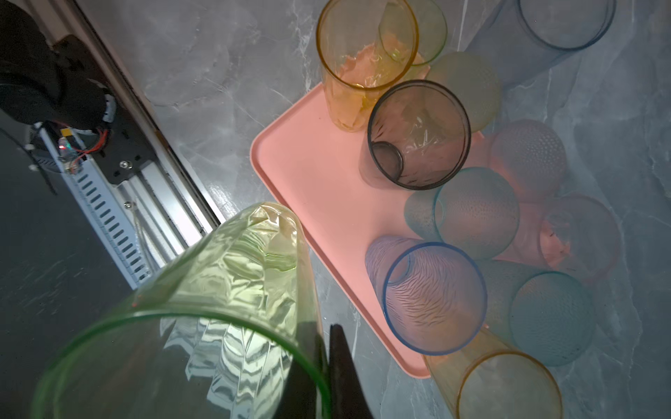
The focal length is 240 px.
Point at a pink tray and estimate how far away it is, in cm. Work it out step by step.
Pixel: (304, 154)
Edge pixels: (326, 266), (403, 209)
Size in the image = √((403 − 326)² + (266 − 209)²) = 96 px
Real size ≈ 12.9 cm
Distance = focal length × real size / size in the image = 240 × 12.9 / 96 = 32.2 cm
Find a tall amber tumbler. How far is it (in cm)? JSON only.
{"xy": [492, 383], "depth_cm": 18.6}
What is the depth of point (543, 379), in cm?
18.5
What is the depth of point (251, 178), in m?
0.330
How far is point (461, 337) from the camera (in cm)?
18.5
